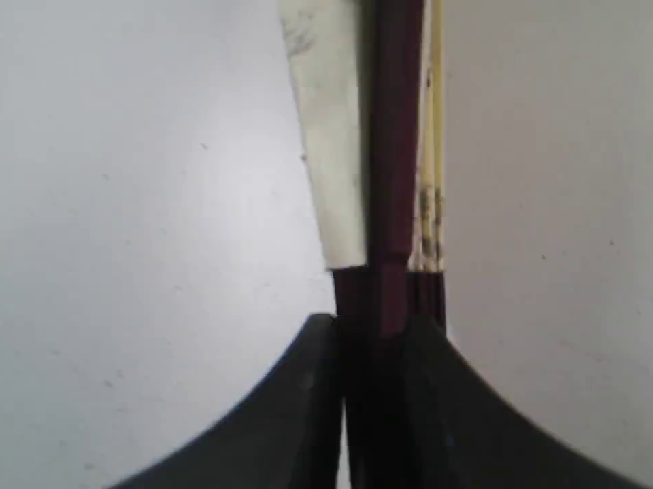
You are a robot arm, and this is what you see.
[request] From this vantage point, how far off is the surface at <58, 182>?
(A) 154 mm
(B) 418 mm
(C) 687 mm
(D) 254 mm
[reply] (D)
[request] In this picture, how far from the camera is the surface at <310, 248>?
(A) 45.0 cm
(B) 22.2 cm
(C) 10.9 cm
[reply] (B)
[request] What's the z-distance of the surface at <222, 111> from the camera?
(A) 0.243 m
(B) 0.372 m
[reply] (A)
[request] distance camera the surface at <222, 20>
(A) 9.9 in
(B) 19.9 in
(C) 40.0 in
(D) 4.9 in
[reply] (A)
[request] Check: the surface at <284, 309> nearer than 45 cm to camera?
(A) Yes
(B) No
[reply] (A)
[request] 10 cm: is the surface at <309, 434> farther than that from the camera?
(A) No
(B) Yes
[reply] (A)
